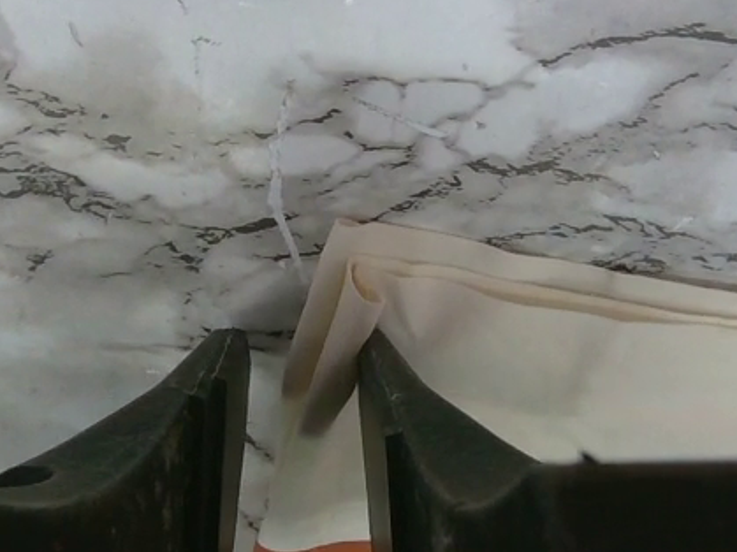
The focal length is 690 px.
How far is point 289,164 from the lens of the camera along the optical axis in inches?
5.22

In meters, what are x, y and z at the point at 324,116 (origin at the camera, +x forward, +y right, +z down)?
(0.127, -0.008, -0.030)

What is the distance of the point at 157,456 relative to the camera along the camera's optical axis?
80mm

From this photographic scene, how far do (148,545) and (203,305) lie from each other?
8.3cm

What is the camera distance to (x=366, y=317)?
0.145 meters

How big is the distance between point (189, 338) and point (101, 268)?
0.082ft

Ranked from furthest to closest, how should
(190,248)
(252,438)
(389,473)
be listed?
1. (252,438)
2. (190,248)
3. (389,473)

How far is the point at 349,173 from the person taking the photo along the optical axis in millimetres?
133

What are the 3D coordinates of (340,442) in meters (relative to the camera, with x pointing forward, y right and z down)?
(0.168, -0.007, 0.040)

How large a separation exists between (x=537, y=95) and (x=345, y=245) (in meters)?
0.046

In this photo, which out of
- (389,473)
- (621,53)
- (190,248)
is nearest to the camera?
(389,473)

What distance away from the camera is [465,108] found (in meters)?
0.125

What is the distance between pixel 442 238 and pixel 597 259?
3.1 cm

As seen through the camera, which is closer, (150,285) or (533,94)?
(533,94)

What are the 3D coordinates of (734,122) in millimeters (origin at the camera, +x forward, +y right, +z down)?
(123, 64, -27)

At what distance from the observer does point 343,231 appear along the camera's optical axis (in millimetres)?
139

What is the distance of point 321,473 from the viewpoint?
0.172 m

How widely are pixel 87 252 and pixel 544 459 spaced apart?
4.54 inches

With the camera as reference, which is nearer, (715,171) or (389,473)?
(389,473)

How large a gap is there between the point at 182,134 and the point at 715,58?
0.096m

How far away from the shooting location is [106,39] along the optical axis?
0.401 ft

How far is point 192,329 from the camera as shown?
0.506ft

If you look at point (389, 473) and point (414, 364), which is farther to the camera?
point (414, 364)
